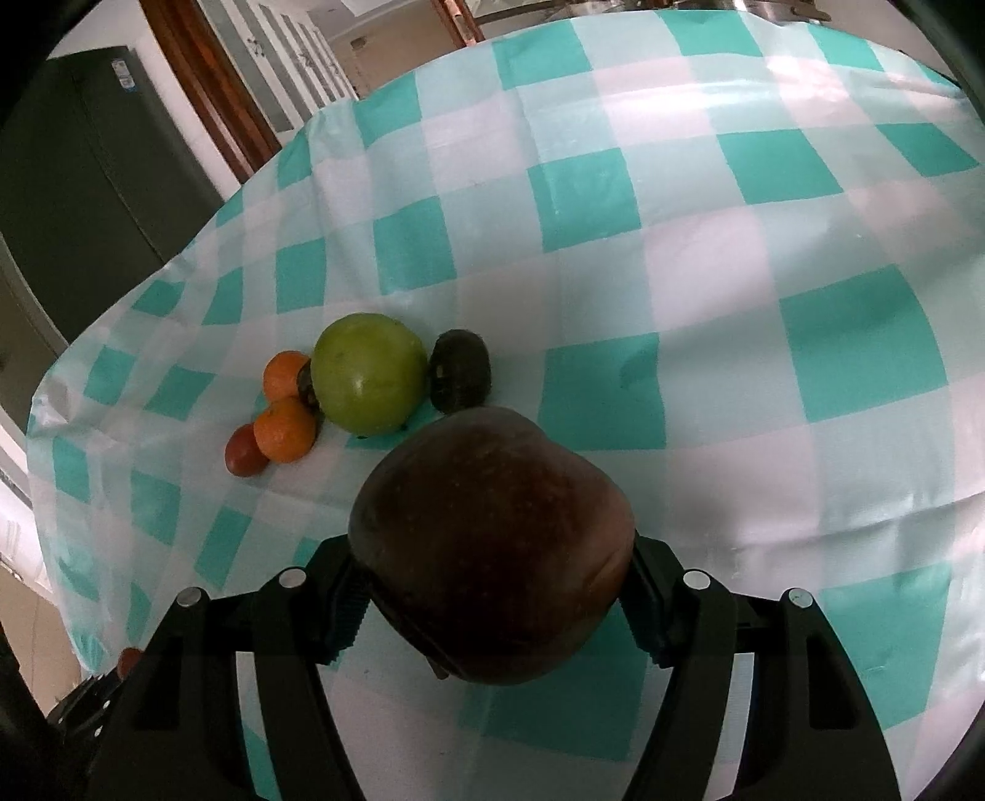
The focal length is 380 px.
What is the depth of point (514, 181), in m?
0.191
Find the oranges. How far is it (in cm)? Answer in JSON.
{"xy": [284, 373], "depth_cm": 22.1}
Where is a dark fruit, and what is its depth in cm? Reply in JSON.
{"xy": [460, 369], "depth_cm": 17.3}
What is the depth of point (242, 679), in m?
0.122
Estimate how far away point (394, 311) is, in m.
0.234
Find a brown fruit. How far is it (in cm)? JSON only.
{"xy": [492, 548], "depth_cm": 7.1}
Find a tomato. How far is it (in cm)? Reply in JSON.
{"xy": [244, 449], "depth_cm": 21.0}
